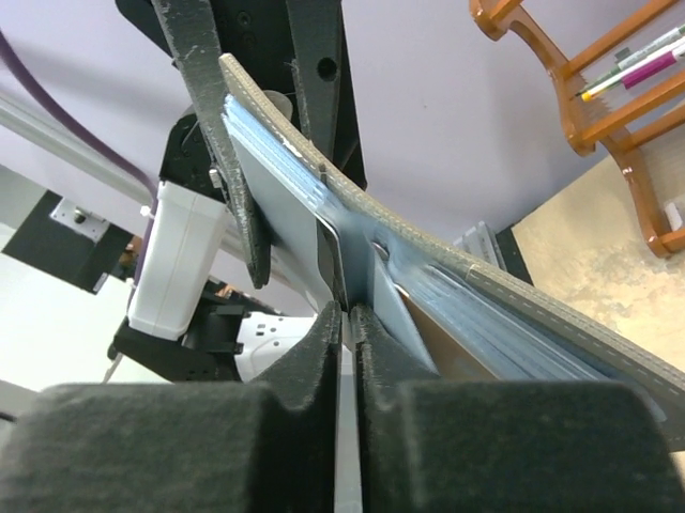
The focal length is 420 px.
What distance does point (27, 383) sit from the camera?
2.210m

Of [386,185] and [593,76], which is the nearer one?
[593,76]

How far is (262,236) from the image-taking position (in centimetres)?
17.2

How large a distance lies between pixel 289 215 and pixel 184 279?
0.873 feet

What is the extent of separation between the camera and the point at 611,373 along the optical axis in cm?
8.7

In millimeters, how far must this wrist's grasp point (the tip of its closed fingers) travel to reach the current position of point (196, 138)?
196

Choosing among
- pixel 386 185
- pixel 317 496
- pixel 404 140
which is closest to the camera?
pixel 317 496

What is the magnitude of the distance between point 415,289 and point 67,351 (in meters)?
2.861

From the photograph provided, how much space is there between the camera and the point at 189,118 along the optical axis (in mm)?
279

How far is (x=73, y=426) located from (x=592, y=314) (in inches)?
20.92

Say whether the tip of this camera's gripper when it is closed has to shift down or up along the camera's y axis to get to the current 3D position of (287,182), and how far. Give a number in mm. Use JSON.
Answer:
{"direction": "up", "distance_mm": 40}

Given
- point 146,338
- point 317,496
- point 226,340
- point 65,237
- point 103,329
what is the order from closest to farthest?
point 317,496
point 146,338
point 226,340
point 65,237
point 103,329

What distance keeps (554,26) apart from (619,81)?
0.163m

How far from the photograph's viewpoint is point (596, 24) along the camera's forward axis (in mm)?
490

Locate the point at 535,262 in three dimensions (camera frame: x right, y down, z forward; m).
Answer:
(0.258, 0.000, 0.581)

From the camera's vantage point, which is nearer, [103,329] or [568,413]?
[568,413]

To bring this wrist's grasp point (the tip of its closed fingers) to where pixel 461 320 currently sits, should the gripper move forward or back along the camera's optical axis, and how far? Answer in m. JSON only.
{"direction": "back", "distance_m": 0.041}

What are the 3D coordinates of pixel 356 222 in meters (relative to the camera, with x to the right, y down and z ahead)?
(0.002, -0.011, 0.119)

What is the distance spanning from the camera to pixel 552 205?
609mm

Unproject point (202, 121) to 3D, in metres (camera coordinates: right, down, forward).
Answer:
(-0.059, -0.057, 0.168)

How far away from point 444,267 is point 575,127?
0.361 metres

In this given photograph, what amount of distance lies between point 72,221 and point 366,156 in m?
0.819

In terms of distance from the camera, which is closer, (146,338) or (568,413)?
(568,413)

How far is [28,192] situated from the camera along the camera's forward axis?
2.643 metres

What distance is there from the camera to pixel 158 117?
60.5cm

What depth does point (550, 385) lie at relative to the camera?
0.034 m

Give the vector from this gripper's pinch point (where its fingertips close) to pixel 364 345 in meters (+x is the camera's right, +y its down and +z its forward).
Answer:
(0.005, 0.004, -0.051)
